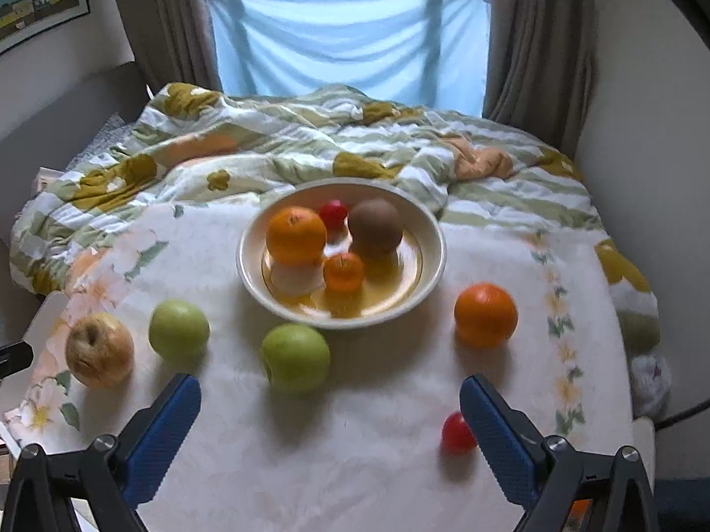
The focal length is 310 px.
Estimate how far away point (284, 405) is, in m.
0.228
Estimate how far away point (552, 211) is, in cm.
61.9
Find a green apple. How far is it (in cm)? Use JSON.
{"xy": [295, 357], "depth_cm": 20.6}
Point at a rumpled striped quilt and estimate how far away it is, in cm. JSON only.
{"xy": [327, 147], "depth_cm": 76.6}
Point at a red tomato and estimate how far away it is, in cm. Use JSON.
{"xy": [456, 431], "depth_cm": 18.4}
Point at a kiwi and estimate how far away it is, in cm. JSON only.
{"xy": [374, 227], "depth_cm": 28.8}
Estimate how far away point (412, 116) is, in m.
0.944
